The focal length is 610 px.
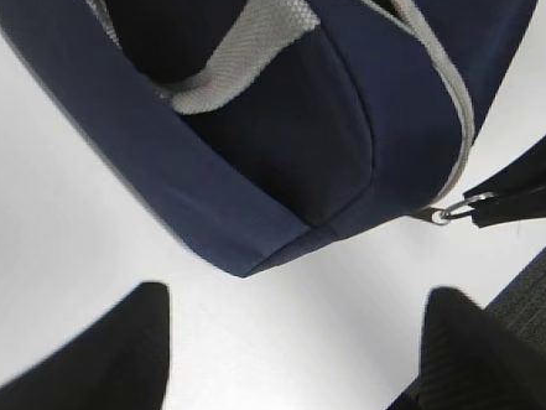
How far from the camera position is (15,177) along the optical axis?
360mm

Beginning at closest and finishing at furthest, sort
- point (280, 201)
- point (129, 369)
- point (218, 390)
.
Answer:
point (129, 369)
point (280, 201)
point (218, 390)

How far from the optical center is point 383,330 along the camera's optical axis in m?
0.40

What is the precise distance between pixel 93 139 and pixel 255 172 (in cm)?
12.6

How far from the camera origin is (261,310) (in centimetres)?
38.4

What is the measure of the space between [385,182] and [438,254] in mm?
220

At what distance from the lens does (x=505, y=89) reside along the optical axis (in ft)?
1.45

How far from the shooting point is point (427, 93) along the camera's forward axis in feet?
0.66

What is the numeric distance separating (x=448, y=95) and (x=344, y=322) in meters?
0.22

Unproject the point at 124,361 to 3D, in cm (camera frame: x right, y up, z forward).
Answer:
(-2.3, -2.4, 9.5)

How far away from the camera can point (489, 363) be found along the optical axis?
0.09m

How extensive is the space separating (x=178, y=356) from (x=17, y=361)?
0.09 metres

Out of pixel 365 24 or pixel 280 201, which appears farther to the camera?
pixel 280 201

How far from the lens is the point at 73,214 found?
0.37 metres

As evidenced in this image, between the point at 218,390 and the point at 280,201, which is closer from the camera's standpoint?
the point at 280,201

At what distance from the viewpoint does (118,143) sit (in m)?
0.32

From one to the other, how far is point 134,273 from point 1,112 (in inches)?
4.80

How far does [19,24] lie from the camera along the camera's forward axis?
322 millimetres

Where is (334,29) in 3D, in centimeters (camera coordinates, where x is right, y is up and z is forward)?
(1.9, 5.4, 18.5)

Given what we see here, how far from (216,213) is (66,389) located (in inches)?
8.61

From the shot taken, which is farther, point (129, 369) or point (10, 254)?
point (10, 254)

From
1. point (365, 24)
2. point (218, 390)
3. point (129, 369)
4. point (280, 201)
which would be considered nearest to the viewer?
point (129, 369)

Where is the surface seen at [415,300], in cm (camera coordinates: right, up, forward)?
(9.5, -6.4, 40.7)
